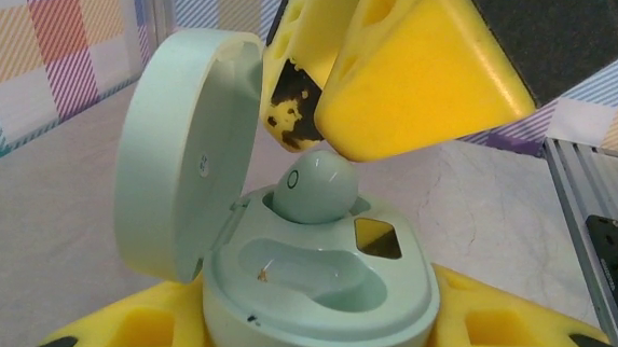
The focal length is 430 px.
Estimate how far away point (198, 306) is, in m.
0.068
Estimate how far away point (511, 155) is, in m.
0.661
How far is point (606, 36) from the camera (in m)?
0.086
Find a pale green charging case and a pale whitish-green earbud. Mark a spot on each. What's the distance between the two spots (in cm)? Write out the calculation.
Pale green charging case: pixel (315, 305), depth ≈ 5.9 cm
Pale whitish-green earbud: pixel (315, 192), depth ≈ 8.5 cm
Gap across the image ≈ 1.2 cm
Depth gap = 8.5 - 5.9 = 2.6 cm
Straight-line distance = √(gap across the image² + depth gap²) = √(1.2² + 2.6²) = 2.9 cm
